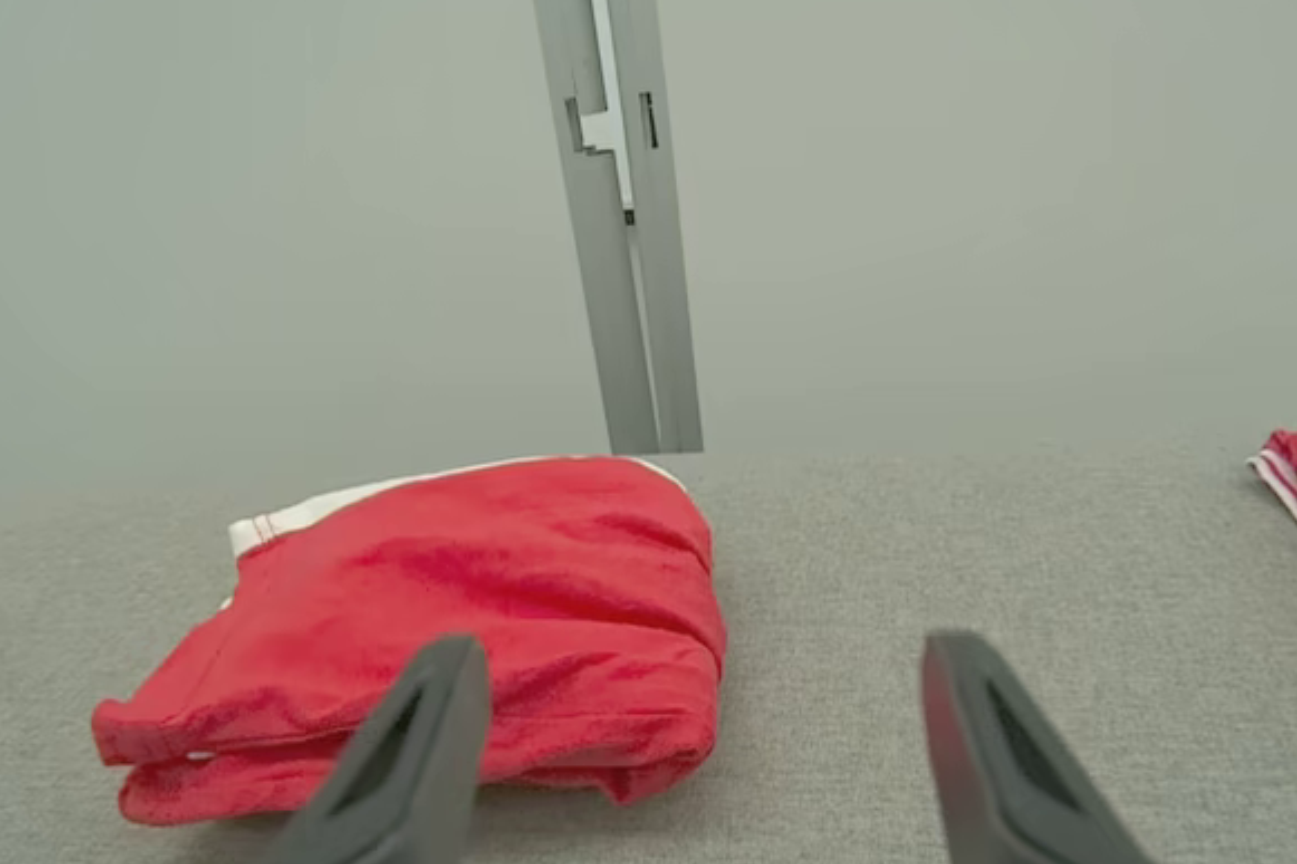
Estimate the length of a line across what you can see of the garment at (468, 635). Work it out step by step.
True size ≈ 15.2 cm
Endpoints: (175, 650), (721, 623)
Size in pixels = √((721 - 175)² + (650 - 623)²) = 547 px
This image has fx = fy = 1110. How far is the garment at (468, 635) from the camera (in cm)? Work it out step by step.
Distance = focal length × true size / size in pixels = 1110 × 15.2 / 547 = 30.8 cm
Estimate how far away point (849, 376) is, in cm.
80.6
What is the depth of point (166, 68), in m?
0.789
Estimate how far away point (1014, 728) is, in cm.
9.4
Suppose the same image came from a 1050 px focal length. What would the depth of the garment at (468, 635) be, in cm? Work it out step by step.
Distance = focal length × true size / size in pixels = 1050 × 15.2 / 547 = 29.2 cm
